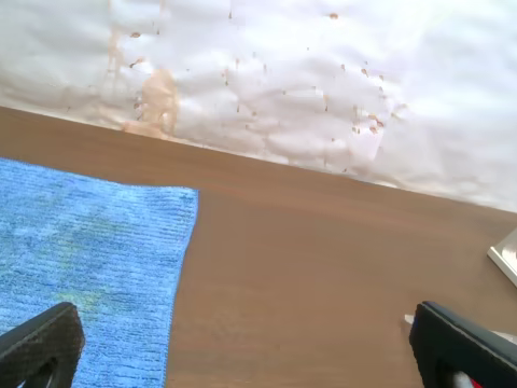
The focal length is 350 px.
The horizontal offset in the image from the tool tip to the cloth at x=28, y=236 is 22 centimeters to the left.
To be level with the cloth, the gripper must still advance 20 centimeters.
